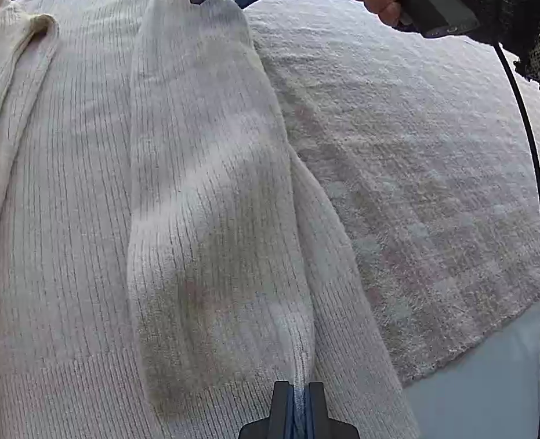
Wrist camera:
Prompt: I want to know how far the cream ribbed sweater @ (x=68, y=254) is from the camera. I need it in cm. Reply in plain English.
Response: Its depth is about 14.0cm.

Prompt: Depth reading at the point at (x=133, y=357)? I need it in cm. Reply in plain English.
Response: It's 12.2cm away.

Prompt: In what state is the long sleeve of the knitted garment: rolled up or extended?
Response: The sleeve is extended along the body of the garment.

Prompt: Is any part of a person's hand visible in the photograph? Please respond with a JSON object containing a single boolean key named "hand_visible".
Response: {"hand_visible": true}

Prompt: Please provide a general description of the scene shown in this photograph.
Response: A cream-coloured ribbed knit garment is spread out over a checked cloth with a soft, fuzzy texture. Dark gripper jaws reach in from the bottom edge, while part of a hand and a dark device appear at the top right. A pale blue surface is visible in the lower right corner.

